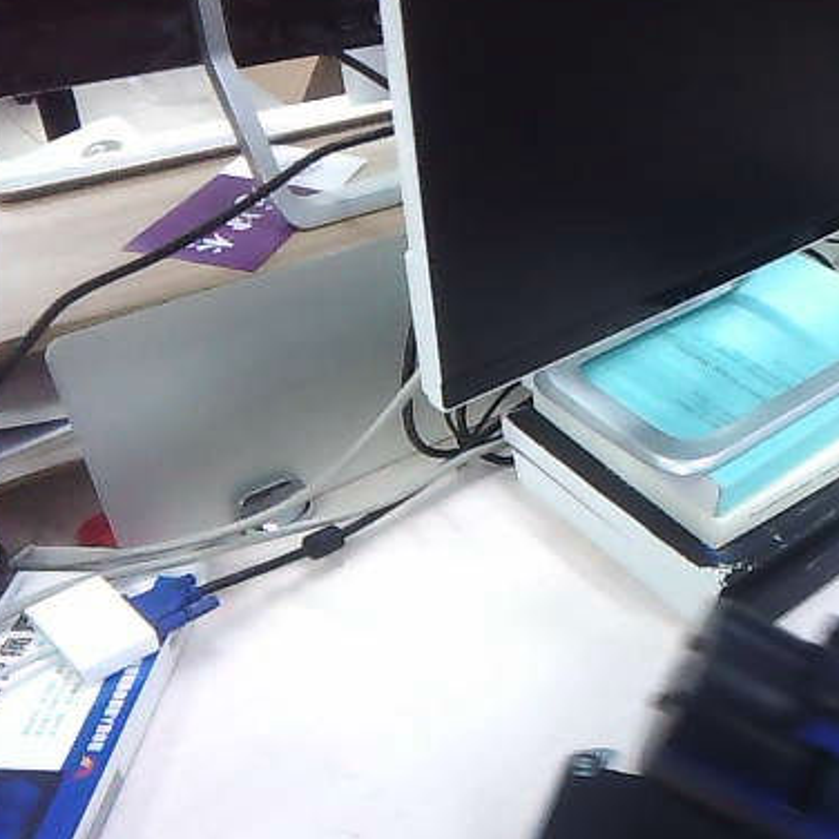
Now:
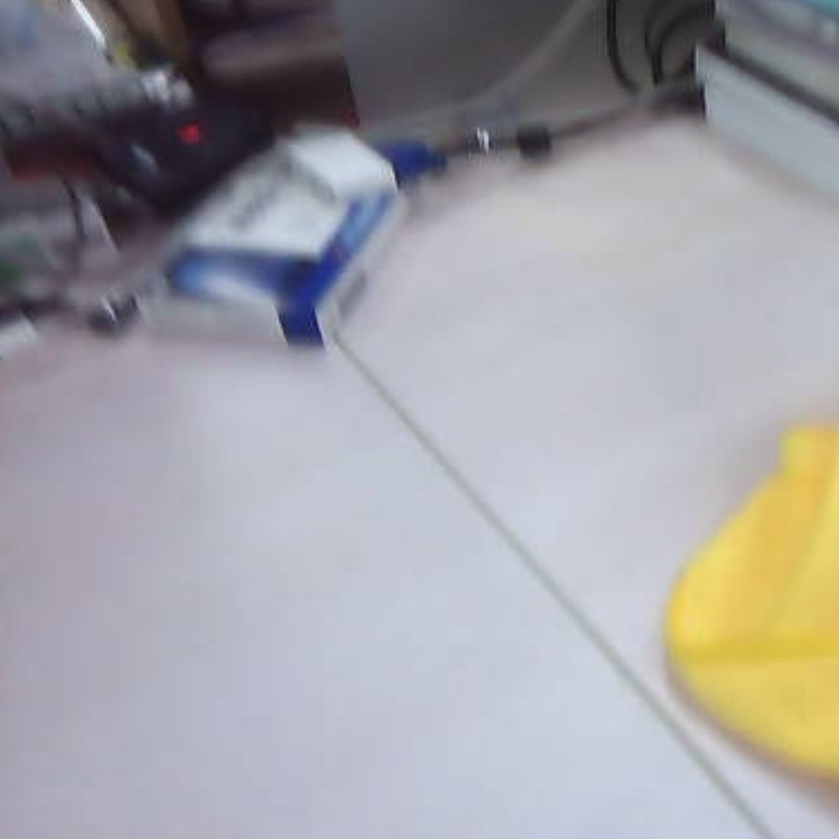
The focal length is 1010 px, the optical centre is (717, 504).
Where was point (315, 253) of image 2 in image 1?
[57, 767]
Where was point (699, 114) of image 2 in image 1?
[508, 472]
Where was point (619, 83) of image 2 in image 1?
[417, 449]
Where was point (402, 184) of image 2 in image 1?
[167, 636]
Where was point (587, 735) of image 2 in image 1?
out of view
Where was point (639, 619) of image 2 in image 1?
out of view
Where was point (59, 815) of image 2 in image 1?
out of view
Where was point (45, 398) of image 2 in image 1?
out of view
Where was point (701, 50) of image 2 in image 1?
[509, 424]
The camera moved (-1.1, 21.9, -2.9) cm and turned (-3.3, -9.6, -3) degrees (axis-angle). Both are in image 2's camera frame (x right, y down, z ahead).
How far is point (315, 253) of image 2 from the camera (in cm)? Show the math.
Same point in image 1: (57, 767)
Lens distortion: small
With the camera's turn undone = (57, 767) rotated by (3.3, 9.6, 3) degrees = (273, 659)
Parallax in y = 659 - 253 = 406 px
Pixels from centre = 659 - 504 = 155 px
Depth = (focal length * move down - pixels from centre * move ahead) / parallax = (1010 * 21.9 - 155 * (-2.9)) / 406 = (22119 - (-449.5)) / 406 = 22568.5 / 406 = 55.6 cm
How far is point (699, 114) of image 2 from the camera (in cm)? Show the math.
Same point in image 1: (508, 472)
Lens distortion: small
With the camera's turn undone = (508, 472) rotated by (3.3, 9.6, 3) degrees = (683, 408)
Parallax in y = 408 - 114 = 294 px
Pixels from centre = 408 - 504 = -96 px
Depth = (focal length * move down - pixels from centre * move ahead) / parallax = (1010 * 21.9 - (-96) * (-2.9)) / 294 = (22119 - 278.4) / 294 = 21840.6 / 294 = 74.3 cm
